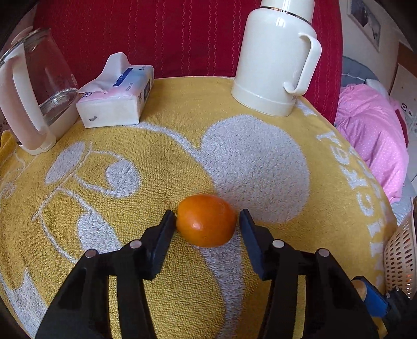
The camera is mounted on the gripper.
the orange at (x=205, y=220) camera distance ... 9.6 cm.
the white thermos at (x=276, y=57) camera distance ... 17.0 cm.
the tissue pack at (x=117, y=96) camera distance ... 15.5 cm.
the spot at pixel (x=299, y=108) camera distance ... 28.0 cm.
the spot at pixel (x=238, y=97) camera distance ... 25.7 cm.
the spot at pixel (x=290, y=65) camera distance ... 17.0 cm.
